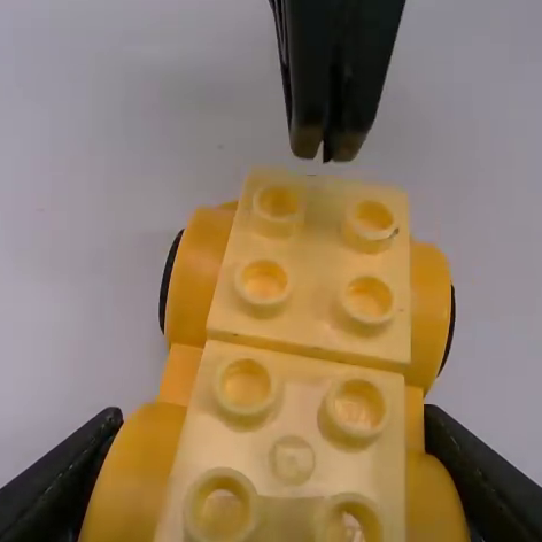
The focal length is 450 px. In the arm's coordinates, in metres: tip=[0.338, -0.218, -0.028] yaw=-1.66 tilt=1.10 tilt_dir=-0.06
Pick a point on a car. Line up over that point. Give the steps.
Car: at (310, 354)
Spot straight below the gripper: (263, 433)
Offset right in the image ~ 0.010 m
Offset up in the image ~ 0.003 m
Image right, in the arm's axes = (cos(yaw), sin(yaw)) = (cos(-1.66), sin(-1.66)) = (-0.089, -0.996)
Image up, in the arm's axes = (-sin(yaw), cos(yaw)) = (0.996, -0.089)
Move = offset right * image right + offset up * image up = 0.010 * (-0.089, -0.996) + 0.003 * (0.996, -0.089) = (0.002, -0.010) m
New position = tip + move = (0.338, -0.218) + (0.002, -0.010) = (0.340, -0.228) m
Distance to move = sqrt(0.002**2 + (-0.010)**2) = 0.010 m
Lined up to begin with (within 0.02 m)? 0.010 < 0.02, so yes
